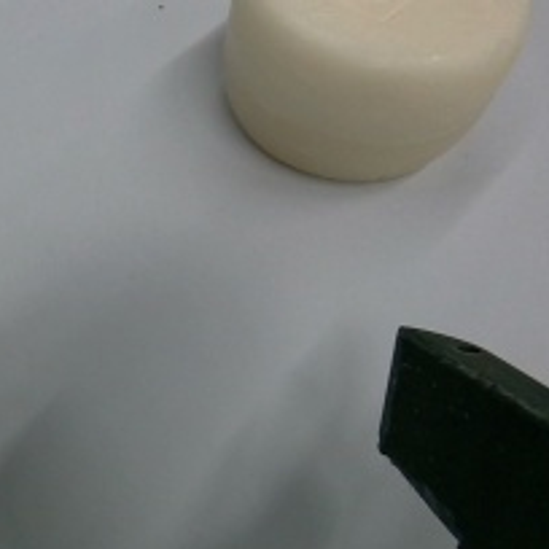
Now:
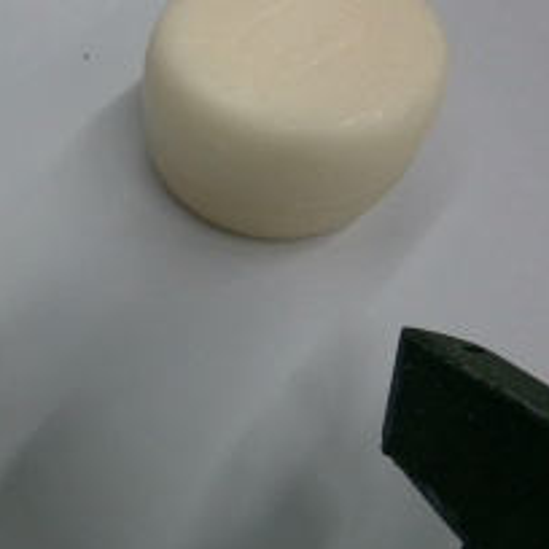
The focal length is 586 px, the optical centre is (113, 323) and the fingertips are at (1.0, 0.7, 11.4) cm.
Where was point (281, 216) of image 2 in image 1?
[358, 154]
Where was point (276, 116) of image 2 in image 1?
[367, 50]
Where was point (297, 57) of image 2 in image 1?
out of view
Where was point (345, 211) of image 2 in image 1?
[420, 152]
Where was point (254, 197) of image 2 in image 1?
[334, 133]
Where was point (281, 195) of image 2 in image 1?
[362, 130]
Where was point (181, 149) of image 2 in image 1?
[267, 83]
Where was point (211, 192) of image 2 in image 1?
[291, 127]
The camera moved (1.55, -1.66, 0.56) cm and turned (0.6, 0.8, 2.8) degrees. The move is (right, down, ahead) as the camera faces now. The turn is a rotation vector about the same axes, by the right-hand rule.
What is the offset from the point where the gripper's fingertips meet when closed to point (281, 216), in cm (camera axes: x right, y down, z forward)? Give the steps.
In image 1: (358, 154)
Lens distortion: small
Without the rotation = (358, 154) rotated by (-0.6, -0.8, -2.8) degrees = (339, 150)
Shift in y = 150 - 216 = -66 px
Pixels from centre = 150 - 323 = -173 px
Depth = (focal length * move down - pixels from centre * move ahead) / shift = (586 * (-1.66) - (-173) * 0.56) / (-66) = (-972.76 - (-96.88)) / (-66) = -875.88 / (-66) = 13.3 cm
Right of the camera = (x - centre x) * depth / focal length = (281 - 113) * 13.3 / 586 = 3.8 cm
Down from the camera = (y - centre y) * depth / focal length = (216 - 323) * 13.3 / 586 = -2.4 cm
From the fingertips = (right, down, depth) - fingertips = (3.8, -2.4, 13.3) - (1.0, 0.7, 11.4) = (2.8, -3.1, 1.9) cm
Would closing now pinch that exact spot? no
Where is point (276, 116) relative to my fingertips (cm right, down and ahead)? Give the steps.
In image 1: (367, 50)
Lens distortion: small
Without the rotation = (367, 50) rotated by (-0.6, -0.8, -2.8) degrees = (343, 47)
Shift in y = 47 - 116 = -69 px
Pixels from centre = 47 - 323 = -276 px
Depth = (focal length * move down - pixels from centre * move ahead) / shift = (586 * (-1.66) - (-276) * 0.56) / (-69) = (-972.76 - (-154.56)) / (-69) = -818.2 / (-69) = 11.9 cm
Right of the camera = (x - centre x) * depth / focal length = (276 - 113) * 11.9 / 586 = 3.3 cm
Down from the camera = (y - centre y) * depth / focal length = (116 - 323) * 11.9 / 586 = -4.2 cm
From the fingertips = (right, down, depth) - fingertips = (3.3, -4.2, 11.9) - (1.0, 0.7, 11.4) = (2.3, -4.9, 0.5) cm
Would closing now pinch that exact spot? no
